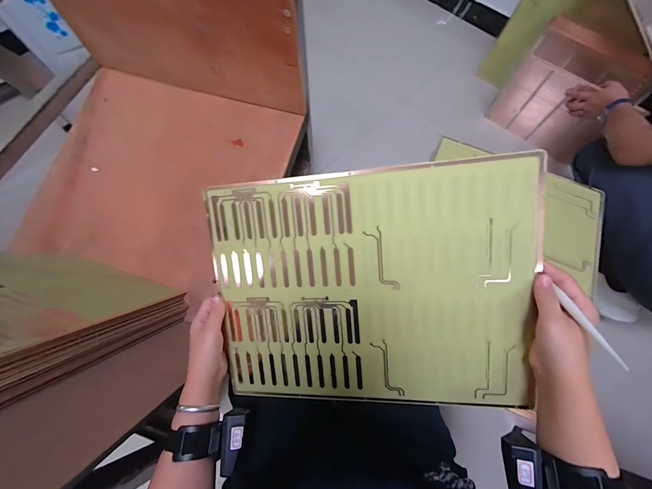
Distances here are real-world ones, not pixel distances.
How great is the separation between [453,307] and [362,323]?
122mm

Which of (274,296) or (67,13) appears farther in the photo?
(67,13)

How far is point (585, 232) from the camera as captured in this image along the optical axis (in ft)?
1.657

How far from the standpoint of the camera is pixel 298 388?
0.423 m

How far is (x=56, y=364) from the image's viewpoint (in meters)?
0.370

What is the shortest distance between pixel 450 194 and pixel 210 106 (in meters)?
0.650

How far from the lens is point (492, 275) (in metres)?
0.338

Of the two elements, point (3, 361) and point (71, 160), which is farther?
point (71, 160)

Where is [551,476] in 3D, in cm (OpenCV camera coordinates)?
(24.3, 25.0, 29.6)

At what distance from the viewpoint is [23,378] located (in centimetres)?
33.3

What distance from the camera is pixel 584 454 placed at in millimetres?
283

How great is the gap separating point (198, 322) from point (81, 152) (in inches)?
25.27

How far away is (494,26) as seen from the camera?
142.4 cm

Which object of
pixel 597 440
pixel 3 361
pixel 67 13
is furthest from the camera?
pixel 67 13

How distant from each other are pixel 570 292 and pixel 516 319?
0.208 feet

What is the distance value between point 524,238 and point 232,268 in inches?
15.13

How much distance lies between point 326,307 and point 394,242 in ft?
0.437

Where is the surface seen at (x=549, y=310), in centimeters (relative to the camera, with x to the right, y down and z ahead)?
(25.1, 7.5, 30.9)

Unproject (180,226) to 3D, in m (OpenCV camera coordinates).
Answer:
(-0.366, -0.044, 0.689)

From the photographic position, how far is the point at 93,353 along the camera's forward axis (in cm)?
42.2

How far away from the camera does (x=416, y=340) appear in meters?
0.375

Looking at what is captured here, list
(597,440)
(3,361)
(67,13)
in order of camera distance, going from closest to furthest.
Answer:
(597,440) → (3,361) → (67,13)
